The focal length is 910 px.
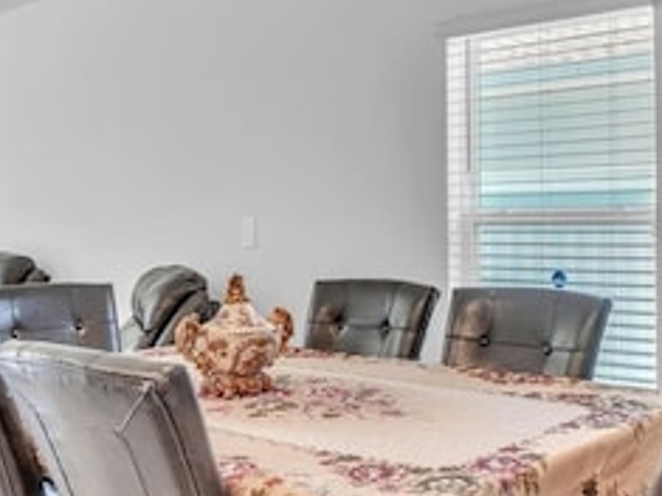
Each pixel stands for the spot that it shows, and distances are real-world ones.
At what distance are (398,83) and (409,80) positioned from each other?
0.20 ft

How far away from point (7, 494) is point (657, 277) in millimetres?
2029

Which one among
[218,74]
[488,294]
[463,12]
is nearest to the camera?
[488,294]

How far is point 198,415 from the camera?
1.40 meters

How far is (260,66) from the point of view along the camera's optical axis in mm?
4375

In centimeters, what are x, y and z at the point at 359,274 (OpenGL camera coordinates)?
(13, -11, -394)

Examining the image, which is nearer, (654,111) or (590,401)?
(590,401)

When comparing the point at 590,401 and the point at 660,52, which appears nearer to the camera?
the point at 590,401

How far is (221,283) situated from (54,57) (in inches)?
81.4

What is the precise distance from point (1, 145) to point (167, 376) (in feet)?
17.9

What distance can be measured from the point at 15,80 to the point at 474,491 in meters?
5.49

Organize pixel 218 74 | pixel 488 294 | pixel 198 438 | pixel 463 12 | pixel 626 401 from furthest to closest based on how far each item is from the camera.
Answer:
pixel 218 74 → pixel 463 12 → pixel 488 294 → pixel 626 401 → pixel 198 438

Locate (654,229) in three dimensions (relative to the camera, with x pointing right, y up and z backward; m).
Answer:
(1.09, 0.06, -2.95)

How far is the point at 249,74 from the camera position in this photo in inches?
175

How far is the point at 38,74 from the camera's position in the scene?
19.7ft

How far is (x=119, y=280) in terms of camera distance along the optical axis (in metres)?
5.39

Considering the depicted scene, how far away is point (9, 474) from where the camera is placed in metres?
1.90

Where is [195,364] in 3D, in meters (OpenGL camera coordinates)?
(-0.31, -0.28, -2.28)

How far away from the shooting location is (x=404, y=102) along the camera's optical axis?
3718mm

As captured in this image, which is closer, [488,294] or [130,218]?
[488,294]

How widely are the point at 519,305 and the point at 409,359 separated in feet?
1.33

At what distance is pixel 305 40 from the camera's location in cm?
414

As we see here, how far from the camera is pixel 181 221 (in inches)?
194
